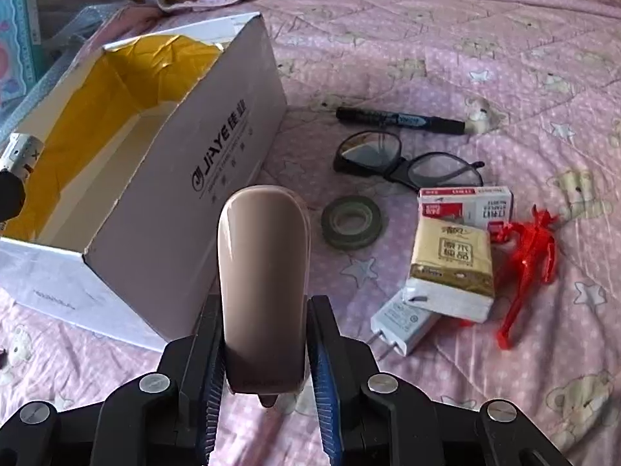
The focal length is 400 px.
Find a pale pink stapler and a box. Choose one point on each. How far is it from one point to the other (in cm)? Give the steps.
Pale pink stapler: pixel (262, 226), depth ≈ 9.5 cm
Box: pixel (111, 249), depth ≈ 20.1 cm
Difference in the image plane ≈ 8.3 cm
Depth difference = 20.1 - 9.5 = 10.6 cm
Straight-line distance = sqrt(difference in the image plane^2 + depth difference^2) = sqrt(8.3^2 + 10.6^2) = 13.5 cm
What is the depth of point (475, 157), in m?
0.318
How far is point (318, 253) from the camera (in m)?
0.299
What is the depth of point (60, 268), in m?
0.210
